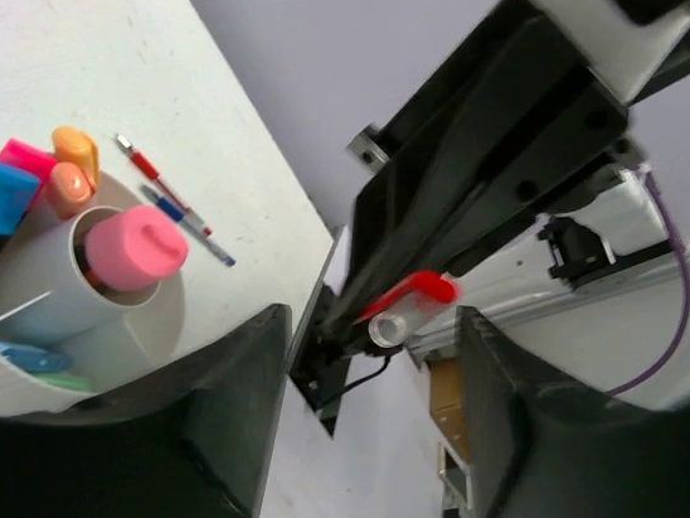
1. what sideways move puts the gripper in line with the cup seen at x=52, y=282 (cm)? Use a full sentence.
Measured sideways from the fingers, the position of the cup seen at x=52, y=282 is 17.5 centimetres to the left.
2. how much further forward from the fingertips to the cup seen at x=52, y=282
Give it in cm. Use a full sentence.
The remaining forward travel before the fingers are even with the cup seen at x=52, y=282 is 7.3 centimetres.
